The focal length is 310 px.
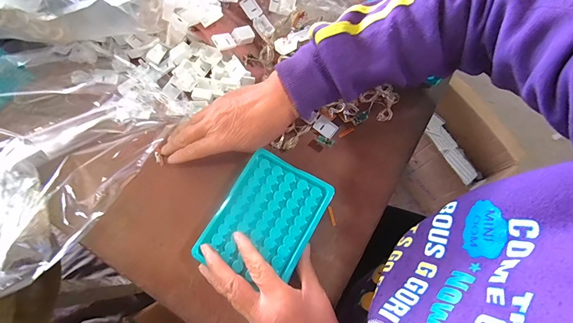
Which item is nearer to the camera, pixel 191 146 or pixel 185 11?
pixel 191 146

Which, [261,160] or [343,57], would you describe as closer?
[343,57]

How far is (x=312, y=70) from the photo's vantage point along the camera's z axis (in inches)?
11.69

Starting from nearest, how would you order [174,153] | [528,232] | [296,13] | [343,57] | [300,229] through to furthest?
[528,232], [343,57], [300,229], [174,153], [296,13]

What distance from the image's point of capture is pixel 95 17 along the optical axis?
1.146 feet

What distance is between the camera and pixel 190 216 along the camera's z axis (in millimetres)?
361

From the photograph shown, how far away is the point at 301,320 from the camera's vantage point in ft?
0.87

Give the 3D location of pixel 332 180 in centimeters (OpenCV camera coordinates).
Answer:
(5.4, 2.3, 36.0)

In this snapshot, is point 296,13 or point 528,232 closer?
point 528,232

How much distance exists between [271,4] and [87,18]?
0.732 feet

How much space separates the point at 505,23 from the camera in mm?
244

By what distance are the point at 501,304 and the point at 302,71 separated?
243mm

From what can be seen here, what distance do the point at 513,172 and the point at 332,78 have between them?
97.9 cm

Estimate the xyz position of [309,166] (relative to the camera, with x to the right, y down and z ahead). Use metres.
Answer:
(0.027, 0.006, 0.370)

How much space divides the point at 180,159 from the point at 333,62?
200 mm

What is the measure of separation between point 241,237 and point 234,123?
0.376ft

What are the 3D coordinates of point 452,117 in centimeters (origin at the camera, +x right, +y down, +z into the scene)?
(61.1, -16.3, 113.4)

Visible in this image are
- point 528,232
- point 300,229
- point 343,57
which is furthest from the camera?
point 300,229

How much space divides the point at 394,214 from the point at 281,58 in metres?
0.34

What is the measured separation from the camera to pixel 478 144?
1.09 meters

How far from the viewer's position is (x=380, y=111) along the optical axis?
0.40 meters

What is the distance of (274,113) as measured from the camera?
1.022 feet

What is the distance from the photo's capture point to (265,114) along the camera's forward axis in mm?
312
